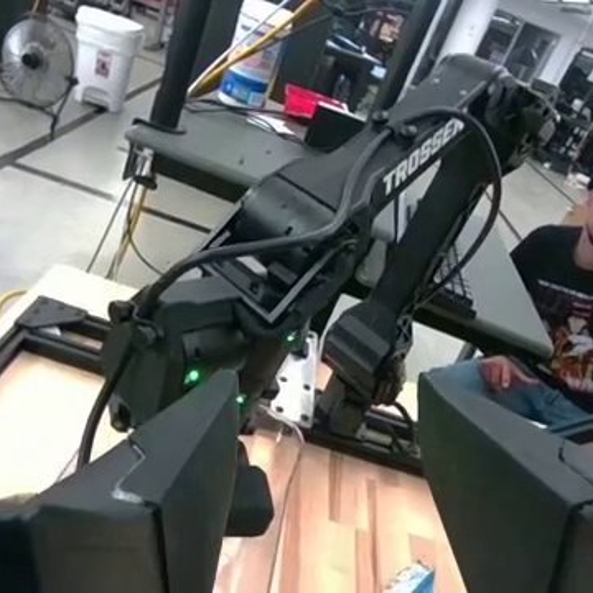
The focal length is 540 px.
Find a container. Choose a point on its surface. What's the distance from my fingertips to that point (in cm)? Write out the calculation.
Where the fingertips would meet: at (329, 395), depth ≈ 11.0 cm
Container: at (107, 33), depth ≈ 330.0 cm
Forward = object depth − fingertip depth = 330.0 − 11.0 = 319.0 cm
Right of the fingertips ≈ -108.0 cm
Down from the fingertips ≈ -168.8 cm
Distance = √(forward² + right² + down²) = √(319.0² + (-108.0)² + (-168.8)²) = 376.7 cm
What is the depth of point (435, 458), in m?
0.094
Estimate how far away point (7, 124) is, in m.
3.098
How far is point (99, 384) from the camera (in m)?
0.576
